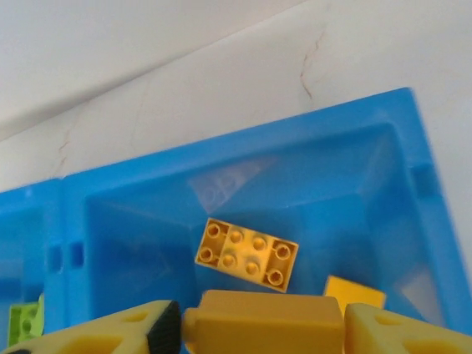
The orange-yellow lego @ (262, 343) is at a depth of 3 in.
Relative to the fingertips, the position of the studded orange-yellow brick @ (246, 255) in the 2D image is higher.
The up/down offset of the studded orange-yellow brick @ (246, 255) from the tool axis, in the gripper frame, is 2 in down.
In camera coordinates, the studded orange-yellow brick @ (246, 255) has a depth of 8 in.
